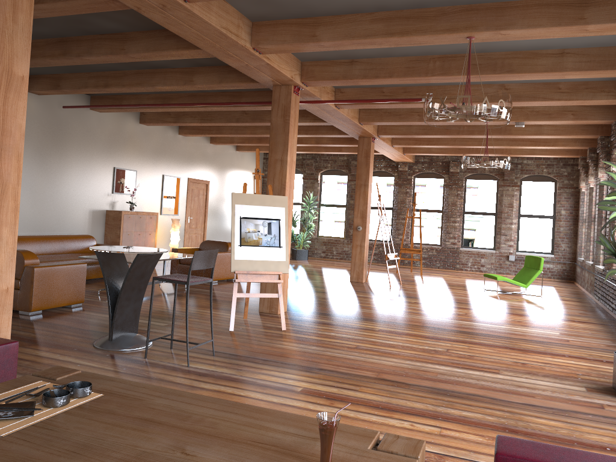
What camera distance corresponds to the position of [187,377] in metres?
4.24

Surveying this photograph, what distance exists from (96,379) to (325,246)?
47.0 feet

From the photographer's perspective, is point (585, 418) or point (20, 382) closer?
point (20, 382)

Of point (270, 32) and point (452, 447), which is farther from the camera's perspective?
point (270, 32)

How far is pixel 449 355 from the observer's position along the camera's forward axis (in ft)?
17.9

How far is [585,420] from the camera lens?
382cm

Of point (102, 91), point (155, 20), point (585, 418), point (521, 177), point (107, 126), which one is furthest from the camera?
point (521, 177)

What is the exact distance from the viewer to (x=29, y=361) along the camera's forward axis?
4410 millimetres

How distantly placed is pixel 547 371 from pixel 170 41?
528 centimetres

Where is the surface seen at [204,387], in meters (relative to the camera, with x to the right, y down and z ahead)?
(-0.78, 1.37, 4.02)

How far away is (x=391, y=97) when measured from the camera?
8163mm

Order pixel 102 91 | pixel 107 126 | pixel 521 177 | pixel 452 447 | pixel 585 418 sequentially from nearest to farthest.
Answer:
pixel 452 447, pixel 585 418, pixel 102 91, pixel 107 126, pixel 521 177

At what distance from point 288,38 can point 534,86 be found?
385 centimetres

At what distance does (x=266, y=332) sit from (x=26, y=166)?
5605 millimetres

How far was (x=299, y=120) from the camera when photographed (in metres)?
10.3

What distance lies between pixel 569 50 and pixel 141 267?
5.15 m

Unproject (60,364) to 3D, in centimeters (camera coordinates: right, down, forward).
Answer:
(-203, 130, 438)

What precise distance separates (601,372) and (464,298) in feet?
15.3

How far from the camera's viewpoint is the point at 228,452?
1.75 metres

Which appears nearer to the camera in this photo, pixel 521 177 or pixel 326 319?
pixel 326 319

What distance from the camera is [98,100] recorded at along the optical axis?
10.2m

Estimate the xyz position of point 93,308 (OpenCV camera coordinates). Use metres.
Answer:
(-2.71, 1.30, 6.75)

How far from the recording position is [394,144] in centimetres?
1257
